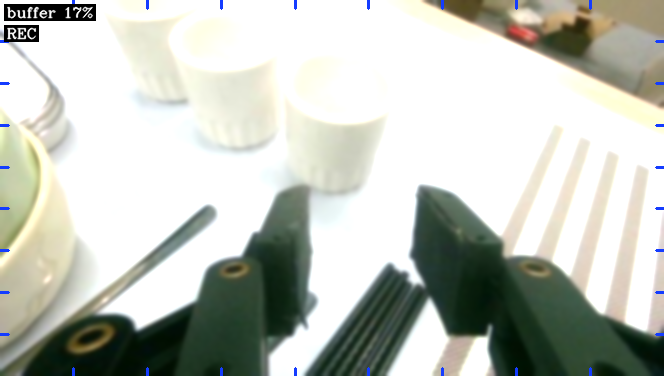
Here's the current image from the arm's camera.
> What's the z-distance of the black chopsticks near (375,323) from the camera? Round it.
0.18 meters
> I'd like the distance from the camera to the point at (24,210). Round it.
0.13 meters
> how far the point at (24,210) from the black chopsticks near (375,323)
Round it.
0.16 meters
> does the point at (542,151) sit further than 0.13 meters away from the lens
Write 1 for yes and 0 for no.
1
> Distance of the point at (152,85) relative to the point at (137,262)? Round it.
0.13 meters
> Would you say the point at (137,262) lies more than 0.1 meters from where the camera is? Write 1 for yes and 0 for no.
1
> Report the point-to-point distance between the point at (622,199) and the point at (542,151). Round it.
0.06 meters
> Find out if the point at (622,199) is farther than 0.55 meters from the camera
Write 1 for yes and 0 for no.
0
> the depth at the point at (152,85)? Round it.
0.24 meters
